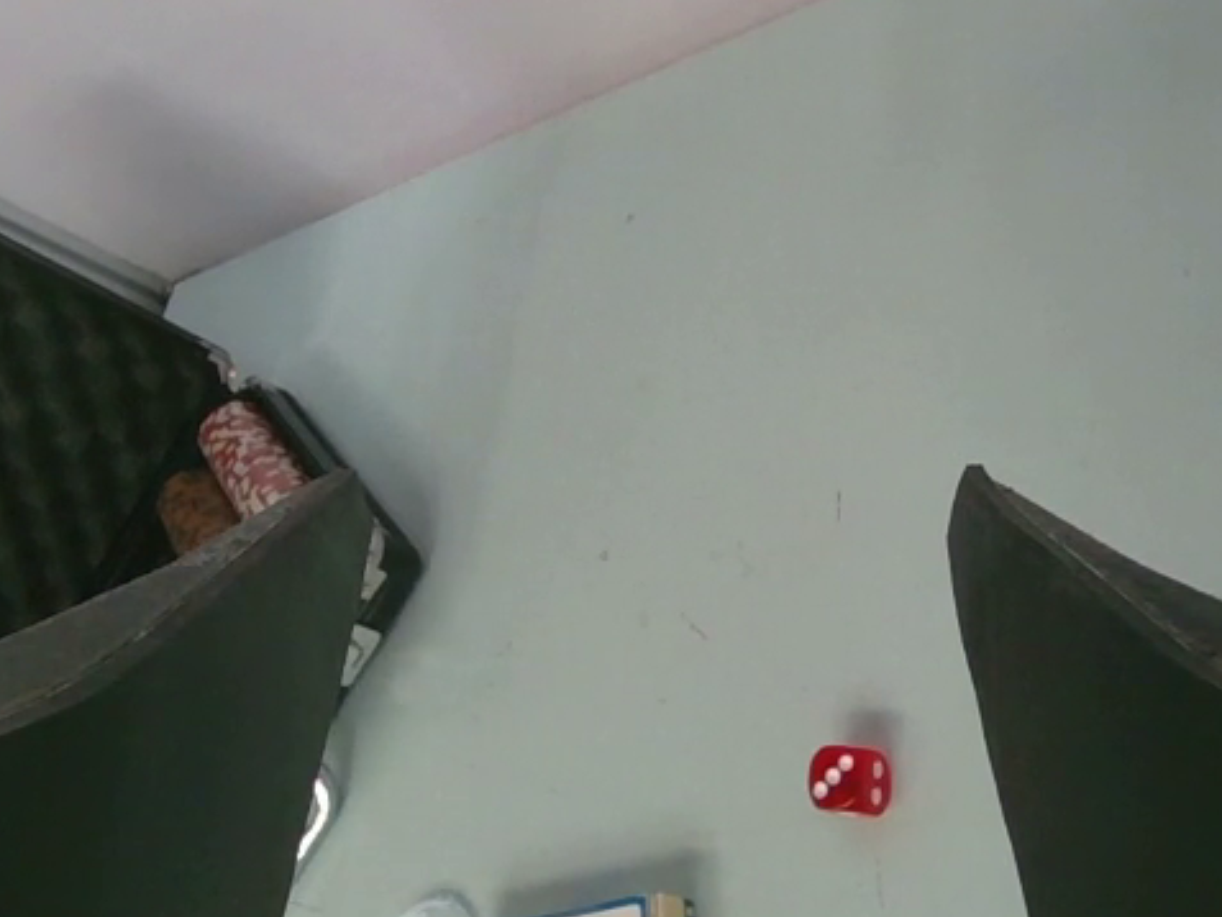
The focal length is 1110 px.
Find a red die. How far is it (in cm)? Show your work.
Pixel: (849, 772)
Edges: (808, 781), (890, 781)
Span in the image = 890 − 808 = 82 px
True span ≈ 2.3 cm
Depth = focal length × true span ÷ span in the image = 1110 × 2.3 ÷ 82 = 31.1 cm
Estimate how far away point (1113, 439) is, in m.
0.315
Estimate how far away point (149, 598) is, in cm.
9.8
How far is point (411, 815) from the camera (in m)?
0.438
